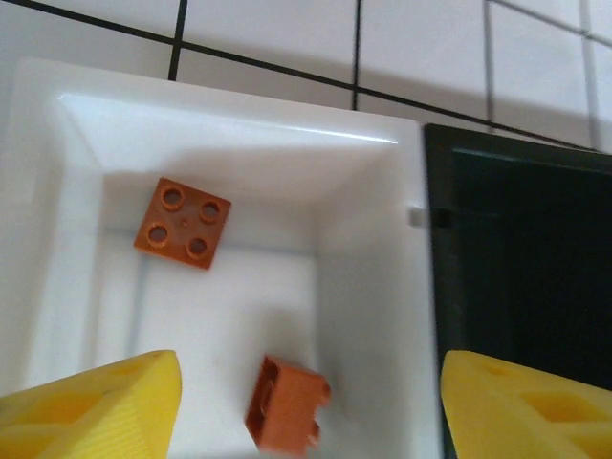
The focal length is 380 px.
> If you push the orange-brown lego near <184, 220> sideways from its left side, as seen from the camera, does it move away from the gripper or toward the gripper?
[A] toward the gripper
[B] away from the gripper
[A] toward the gripper
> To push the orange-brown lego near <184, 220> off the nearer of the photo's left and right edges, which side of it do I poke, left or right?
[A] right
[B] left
[A] right
